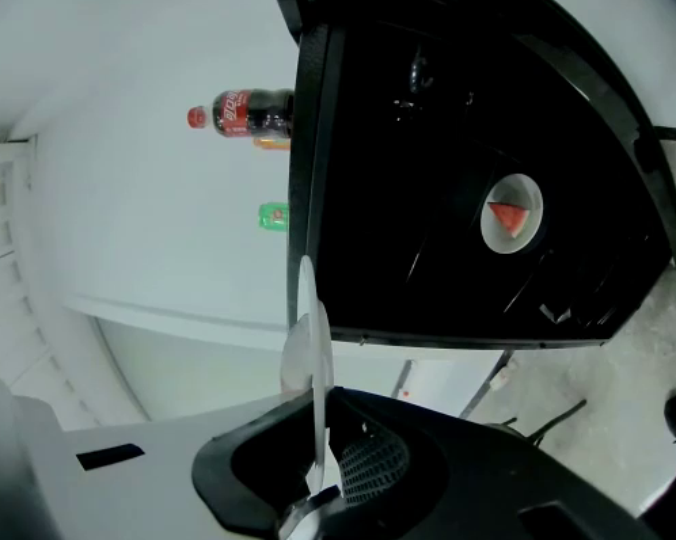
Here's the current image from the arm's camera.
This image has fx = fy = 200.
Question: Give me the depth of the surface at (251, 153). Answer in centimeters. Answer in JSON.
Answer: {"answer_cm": 50}

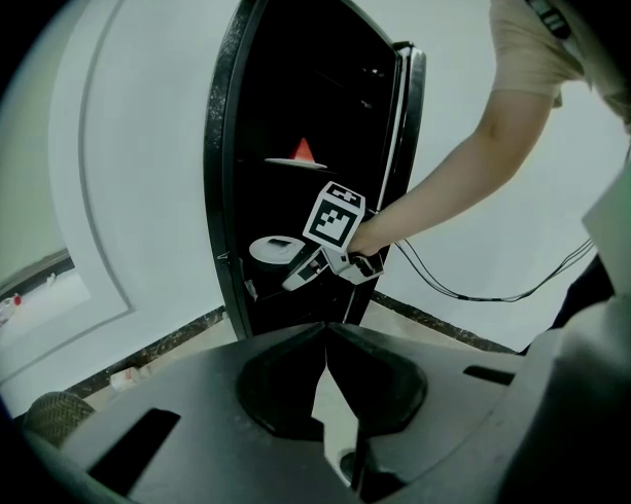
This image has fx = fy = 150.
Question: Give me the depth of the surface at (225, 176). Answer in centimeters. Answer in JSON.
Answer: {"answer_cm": 15}

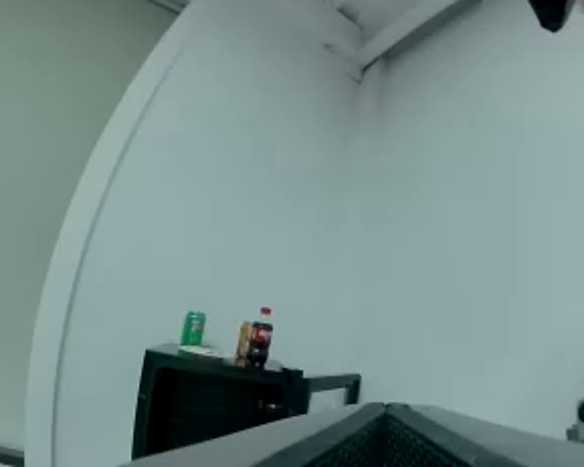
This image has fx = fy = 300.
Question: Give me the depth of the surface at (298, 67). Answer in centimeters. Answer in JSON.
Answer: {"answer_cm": 153}

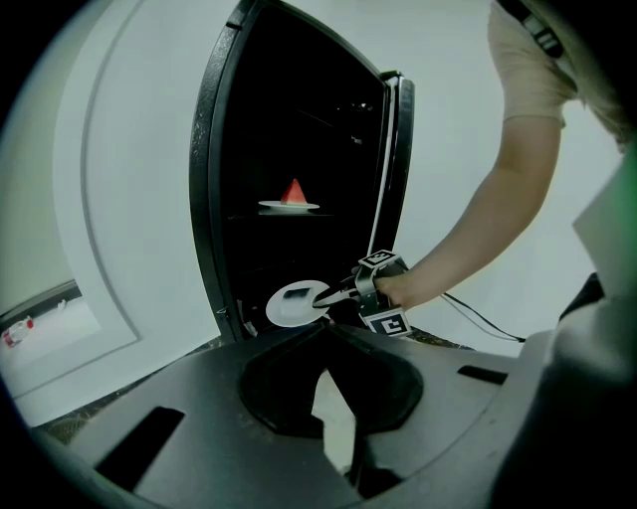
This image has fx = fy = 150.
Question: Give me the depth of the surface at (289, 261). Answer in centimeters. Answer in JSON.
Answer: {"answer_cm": 58}

